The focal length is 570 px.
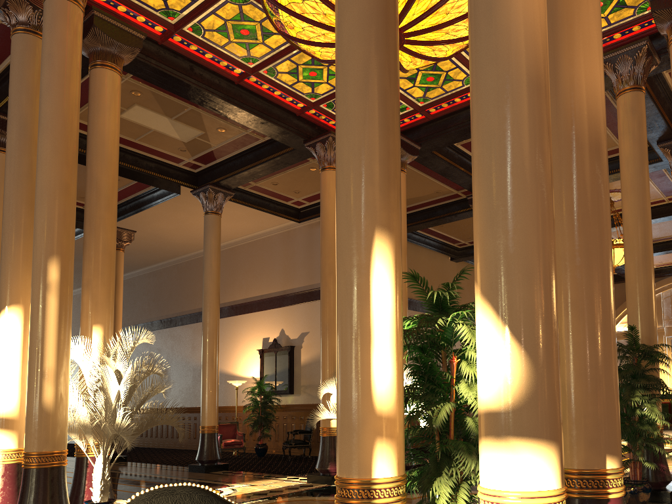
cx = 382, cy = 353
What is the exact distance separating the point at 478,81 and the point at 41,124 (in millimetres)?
4879

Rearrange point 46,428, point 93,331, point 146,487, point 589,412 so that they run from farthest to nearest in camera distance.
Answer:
point 146,487, point 93,331, point 46,428, point 589,412

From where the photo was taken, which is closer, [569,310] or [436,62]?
[569,310]

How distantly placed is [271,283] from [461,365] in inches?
520

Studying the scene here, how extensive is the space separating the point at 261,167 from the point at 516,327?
981 centimetres

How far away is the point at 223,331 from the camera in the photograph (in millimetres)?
17292

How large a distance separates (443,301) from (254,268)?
13.9m

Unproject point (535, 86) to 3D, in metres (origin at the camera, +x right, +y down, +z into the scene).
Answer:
(0.64, -1.13, 2.42)

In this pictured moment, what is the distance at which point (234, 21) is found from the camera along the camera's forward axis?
23.8ft

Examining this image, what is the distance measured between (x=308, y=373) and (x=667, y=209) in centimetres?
1008

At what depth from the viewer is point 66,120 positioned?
555cm

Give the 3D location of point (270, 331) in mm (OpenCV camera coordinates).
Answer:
(-3089, -613, 15942)

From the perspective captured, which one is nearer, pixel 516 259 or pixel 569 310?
pixel 516 259

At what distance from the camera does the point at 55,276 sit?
538 cm

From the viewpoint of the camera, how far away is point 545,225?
7.80 ft

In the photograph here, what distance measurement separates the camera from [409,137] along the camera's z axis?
1030 cm

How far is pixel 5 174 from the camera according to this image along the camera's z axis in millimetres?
6001

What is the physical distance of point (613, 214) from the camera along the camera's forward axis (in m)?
14.0

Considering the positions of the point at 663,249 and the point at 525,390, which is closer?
the point at 525,390

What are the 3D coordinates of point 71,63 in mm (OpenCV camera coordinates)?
(-3091, -2853, 5620)

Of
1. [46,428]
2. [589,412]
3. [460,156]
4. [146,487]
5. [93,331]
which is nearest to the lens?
[589,412]

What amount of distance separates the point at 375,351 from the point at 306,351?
486 inches

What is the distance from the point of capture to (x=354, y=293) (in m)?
2.86
